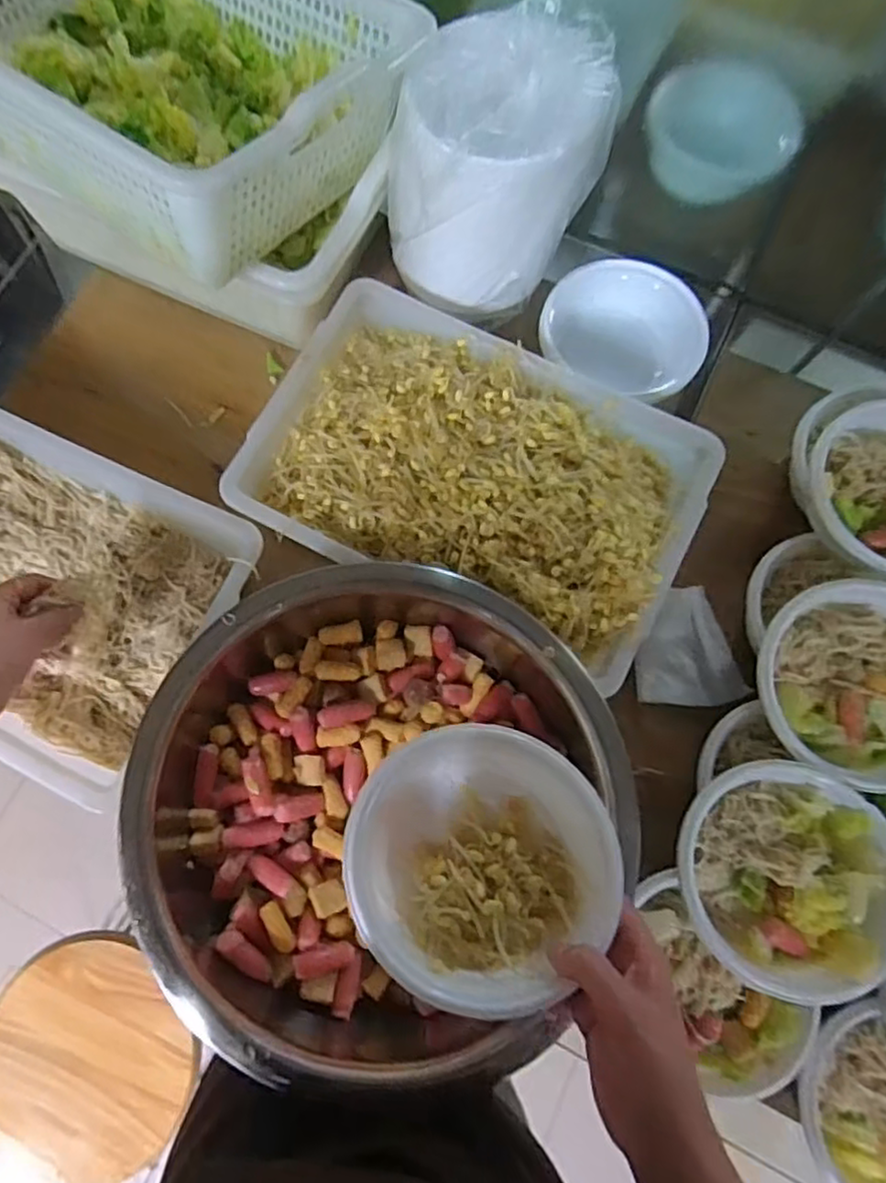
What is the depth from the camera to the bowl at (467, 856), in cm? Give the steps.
Opposite edges: (483, 725), (483, 1021)
True span across the view ≈ 19.5 cm
Span in the image = 1021 - 725 = 296 px
Focal length ≈ 670 px
Distance = focal length · true span / span in the image = 670 · 19.5 / 296 = 44.1 cm
